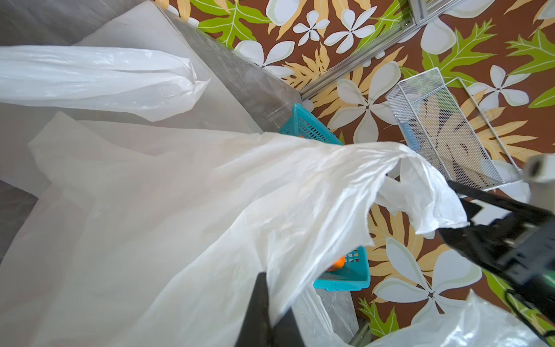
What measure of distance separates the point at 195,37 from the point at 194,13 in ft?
0.197

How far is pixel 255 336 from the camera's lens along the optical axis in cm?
6.3

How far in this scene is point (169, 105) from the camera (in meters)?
0.180

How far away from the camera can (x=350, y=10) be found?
0.539 m

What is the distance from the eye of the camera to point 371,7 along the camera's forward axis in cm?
54.6

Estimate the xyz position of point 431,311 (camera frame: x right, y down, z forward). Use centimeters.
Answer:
(37.8, 31.8, 55.8)

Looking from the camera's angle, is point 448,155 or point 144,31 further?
point 448,155

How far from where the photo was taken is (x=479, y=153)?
518 mm

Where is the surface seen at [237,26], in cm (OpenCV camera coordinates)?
(-9.8, -33.6, 50.6)

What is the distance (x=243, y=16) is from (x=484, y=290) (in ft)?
2.598

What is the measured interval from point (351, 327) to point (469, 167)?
1.553 ft

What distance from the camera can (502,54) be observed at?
1.660ft

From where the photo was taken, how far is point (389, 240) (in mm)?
626

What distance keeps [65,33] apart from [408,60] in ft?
2.489

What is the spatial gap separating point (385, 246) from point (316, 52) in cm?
57.4

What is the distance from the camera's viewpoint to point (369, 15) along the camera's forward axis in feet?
1.861

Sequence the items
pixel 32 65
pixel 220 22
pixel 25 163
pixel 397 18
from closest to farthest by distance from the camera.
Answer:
pixel 32 65 → pixel 25 163 → pixel 220 22 → pixel 397 18

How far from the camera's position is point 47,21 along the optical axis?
24.1cm

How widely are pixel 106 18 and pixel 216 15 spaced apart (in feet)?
0.776

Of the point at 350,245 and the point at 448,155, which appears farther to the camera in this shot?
the point at 448,155

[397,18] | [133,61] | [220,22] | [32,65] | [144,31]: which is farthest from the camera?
[397,18]

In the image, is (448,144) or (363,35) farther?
(363,35)

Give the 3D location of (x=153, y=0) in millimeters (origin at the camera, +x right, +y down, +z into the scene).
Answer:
(-251, -328, 408)
